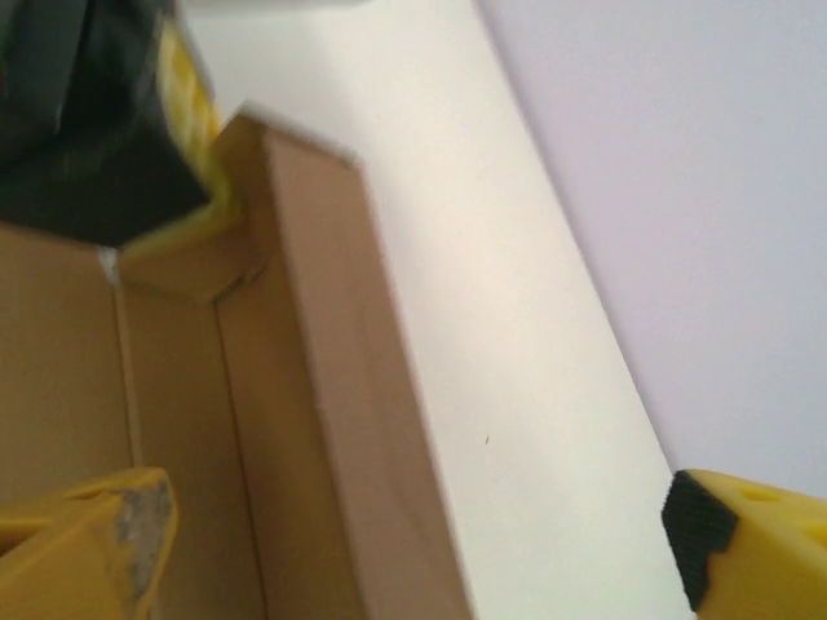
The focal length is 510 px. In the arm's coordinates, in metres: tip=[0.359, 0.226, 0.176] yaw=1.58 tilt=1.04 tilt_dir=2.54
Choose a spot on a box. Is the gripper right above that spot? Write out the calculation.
Box: at (234, 361)
Where the gripper would land: (148, 491)
Gap right in the image ≈ 0.025 m
Gap up in the image ≈ 0.055 m
Image right, in the arm's axes = (cos(yaw), sin(yaw)) = (cos(1.58), sin(1.58)) = (-0.009, 1.000)
Image up, in the arm's axes = (-sin(yaw), cos(yaw)) = (-1.000, -0.009)
Move = gap right · image right + gap up · image up = 0.025 · (-0.009, 1.000) + 0.055 · (-1.000, -0.009) = (-0.055, 0.025) m
New position = tip + move = (0.359, 0.226) + (-0.055, 0.025) = (0.304, 0.251) m
Distance to move = √((-0.055)² + 0.025²) = 0.060 m
Lined up (within 0.02 m)? 0.060 ≥ 0.02, so no
